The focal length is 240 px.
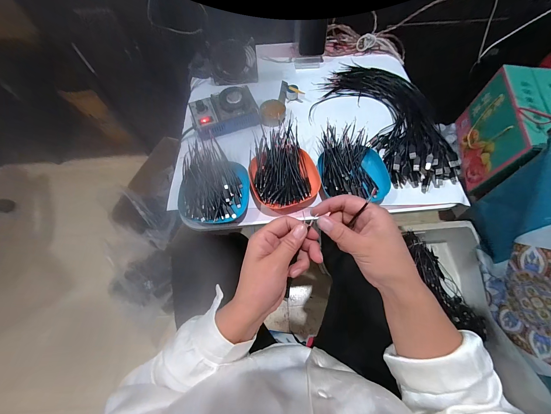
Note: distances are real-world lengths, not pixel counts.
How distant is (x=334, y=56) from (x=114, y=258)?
888 millimetres

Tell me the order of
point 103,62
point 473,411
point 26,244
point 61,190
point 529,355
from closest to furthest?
point 473,411, point 529,355, point 103,62, point 26,244, point 61,190

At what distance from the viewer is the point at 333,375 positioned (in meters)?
0.283

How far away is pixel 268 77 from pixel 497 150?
2.344ft

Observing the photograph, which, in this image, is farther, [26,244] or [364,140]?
[26,244]

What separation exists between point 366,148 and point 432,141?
148 mm

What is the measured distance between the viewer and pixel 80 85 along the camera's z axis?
1002 millimetres

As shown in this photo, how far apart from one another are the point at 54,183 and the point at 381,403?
149.9 centimetres

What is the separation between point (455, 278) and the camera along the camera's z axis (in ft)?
2.980

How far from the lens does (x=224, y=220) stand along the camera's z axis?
48.0 cm

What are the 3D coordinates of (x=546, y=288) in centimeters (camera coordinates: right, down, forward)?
(65.3, 19.6, 58.6)

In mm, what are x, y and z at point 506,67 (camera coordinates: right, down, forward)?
(701, -423, 738)

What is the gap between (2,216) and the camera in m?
1.023

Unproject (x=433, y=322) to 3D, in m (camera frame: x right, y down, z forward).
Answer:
(0.172, 0.125, 0.265)

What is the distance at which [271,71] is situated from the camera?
2.232ft

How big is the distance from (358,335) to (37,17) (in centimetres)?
113.2

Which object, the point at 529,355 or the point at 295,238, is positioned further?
the point at 529,355

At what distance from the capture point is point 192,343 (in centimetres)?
28.5

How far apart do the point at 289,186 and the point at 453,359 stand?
35.4cm

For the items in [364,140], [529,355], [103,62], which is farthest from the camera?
[103,62]

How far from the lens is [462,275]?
2.851 feet

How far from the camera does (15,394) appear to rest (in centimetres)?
99.8

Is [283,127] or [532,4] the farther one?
[532,4]
